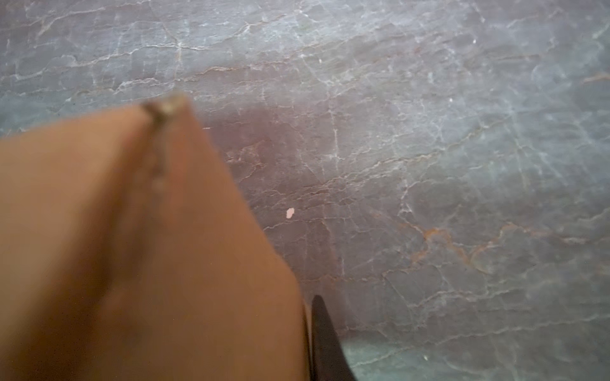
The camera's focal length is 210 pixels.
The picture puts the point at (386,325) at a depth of 0.13 m.
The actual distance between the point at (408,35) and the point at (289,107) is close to 0.13 m.
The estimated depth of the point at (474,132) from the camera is 0.16 m.
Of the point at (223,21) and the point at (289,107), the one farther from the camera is the point at (223,21).
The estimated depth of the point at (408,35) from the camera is 0.19 m.
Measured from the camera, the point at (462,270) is 0.13 m away.
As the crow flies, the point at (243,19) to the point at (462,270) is 0.27 m.
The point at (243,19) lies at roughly 0.21 m from the camera.
